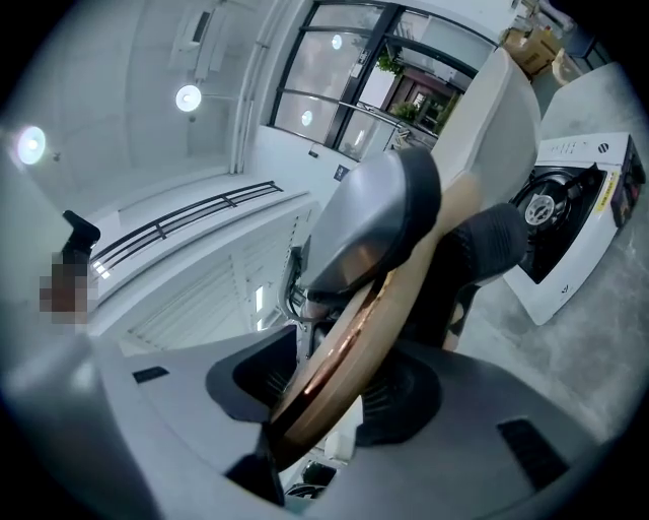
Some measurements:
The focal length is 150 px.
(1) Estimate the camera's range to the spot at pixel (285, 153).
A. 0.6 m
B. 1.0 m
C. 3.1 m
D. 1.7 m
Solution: C
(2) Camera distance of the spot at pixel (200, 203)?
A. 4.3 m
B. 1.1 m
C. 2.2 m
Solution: C
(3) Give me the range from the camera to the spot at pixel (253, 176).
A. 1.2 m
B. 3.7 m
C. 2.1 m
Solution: B
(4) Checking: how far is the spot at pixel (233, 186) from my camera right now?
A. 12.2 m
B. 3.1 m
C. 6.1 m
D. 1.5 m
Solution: B
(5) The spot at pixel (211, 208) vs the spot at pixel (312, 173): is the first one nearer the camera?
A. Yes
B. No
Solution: A
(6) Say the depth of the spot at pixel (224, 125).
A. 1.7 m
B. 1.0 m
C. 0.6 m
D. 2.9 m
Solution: D
